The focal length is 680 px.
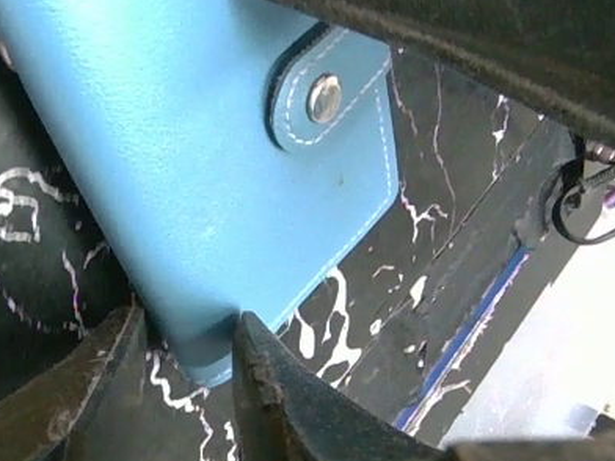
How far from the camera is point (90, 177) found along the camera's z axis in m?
0.11

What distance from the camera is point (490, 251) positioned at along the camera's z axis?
31.5cm

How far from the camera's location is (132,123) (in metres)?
0.11

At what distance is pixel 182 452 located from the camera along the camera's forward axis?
0.590 ft

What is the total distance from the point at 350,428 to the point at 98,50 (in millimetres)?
63

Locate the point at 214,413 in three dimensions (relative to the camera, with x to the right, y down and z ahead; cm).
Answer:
(-2.6, 5.1, 18.6)

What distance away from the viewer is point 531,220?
34.4cm

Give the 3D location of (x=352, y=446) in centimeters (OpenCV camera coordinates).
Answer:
(0.5, 2.4, 7.6)

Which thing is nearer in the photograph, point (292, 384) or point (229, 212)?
point (292, 384)

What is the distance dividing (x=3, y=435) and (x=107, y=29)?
5.8 centimetres

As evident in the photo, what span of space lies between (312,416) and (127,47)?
60 mm

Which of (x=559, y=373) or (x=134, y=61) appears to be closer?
(x=134, y=61)

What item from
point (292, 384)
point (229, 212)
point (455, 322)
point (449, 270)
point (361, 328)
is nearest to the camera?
point (292, 384)

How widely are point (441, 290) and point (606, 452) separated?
9.96 inches

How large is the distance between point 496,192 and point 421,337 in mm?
68

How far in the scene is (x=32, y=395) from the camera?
0.291ft

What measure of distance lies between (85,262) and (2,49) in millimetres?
46

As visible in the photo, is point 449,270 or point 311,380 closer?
point 311,380

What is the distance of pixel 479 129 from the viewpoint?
0.852 feet

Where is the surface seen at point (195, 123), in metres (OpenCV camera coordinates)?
(-0.020, -0.019, 0.116)

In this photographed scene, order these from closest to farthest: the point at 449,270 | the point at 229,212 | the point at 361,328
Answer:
the point at 229,212
the point at 361,328
the point at 449,270

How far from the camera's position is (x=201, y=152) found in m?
0.12

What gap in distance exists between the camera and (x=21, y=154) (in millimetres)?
111
